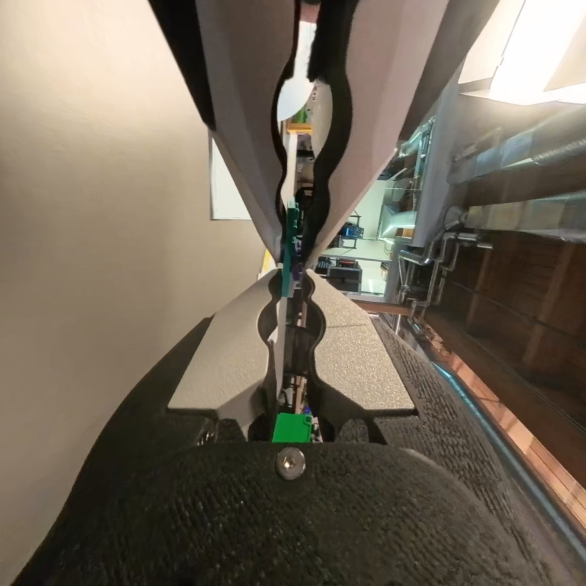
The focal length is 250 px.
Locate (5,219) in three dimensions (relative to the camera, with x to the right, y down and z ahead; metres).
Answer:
(-0.092, -0.023, 0.078)

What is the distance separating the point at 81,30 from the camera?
94mm

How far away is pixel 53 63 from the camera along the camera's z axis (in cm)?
8.6

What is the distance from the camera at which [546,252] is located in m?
2.92

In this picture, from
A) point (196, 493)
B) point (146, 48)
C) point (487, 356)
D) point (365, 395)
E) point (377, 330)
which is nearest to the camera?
point (196, 493)

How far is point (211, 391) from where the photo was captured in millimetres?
69

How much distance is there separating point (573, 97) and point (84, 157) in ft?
2.16

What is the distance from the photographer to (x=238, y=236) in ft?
0.90

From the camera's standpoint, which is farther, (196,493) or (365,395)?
(365,395)

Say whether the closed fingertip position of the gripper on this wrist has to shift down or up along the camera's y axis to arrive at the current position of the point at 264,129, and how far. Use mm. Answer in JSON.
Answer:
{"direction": "up", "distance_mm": 38}

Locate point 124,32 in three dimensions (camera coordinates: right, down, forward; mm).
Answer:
(-76, -118, 111)

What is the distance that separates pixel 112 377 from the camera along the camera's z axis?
12.6cm

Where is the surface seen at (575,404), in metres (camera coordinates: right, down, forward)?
(2.741, 1.080, 2.386)

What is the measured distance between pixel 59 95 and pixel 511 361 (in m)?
4.29

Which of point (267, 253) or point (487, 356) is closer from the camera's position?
point (267, 253)

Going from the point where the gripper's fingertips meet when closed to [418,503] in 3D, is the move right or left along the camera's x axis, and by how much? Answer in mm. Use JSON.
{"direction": "right", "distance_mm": 23}

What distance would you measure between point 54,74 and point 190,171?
0.09m

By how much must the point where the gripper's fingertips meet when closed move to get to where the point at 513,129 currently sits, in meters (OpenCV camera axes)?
(2.996, -2.202, 3.186)

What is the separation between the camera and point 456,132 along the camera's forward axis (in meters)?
4.21

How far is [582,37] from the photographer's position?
1.114 feet

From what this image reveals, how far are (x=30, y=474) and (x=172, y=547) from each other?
3.93 inches

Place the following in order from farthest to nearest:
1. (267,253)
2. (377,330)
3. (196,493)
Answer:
1. (267,253)
2. (377,330)
3. (196,493)

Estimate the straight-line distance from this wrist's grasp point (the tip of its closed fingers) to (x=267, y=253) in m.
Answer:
0.26

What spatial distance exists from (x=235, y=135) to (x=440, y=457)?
4.09 inches

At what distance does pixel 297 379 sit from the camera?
2.66 metres

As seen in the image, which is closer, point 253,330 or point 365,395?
point 365,395

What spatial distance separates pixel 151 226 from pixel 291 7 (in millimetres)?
119
